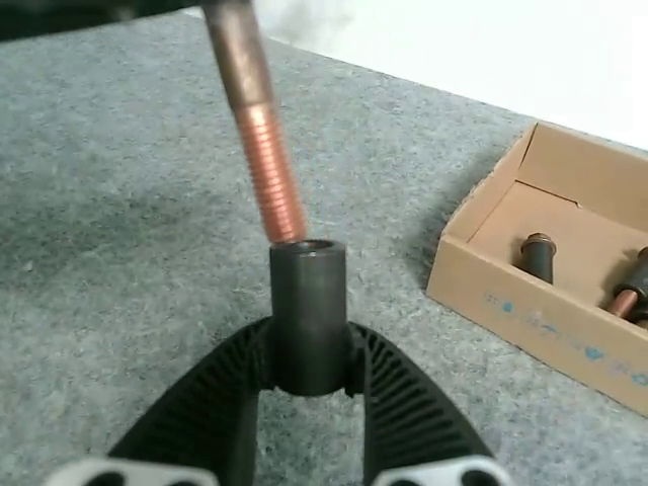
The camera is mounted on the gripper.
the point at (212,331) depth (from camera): 25.3 cm
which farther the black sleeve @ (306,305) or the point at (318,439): the point at (318,439)
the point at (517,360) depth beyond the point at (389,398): 15.2 cm
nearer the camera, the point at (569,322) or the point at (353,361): the point at (353,361)
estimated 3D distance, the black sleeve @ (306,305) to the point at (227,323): 16.1 cm
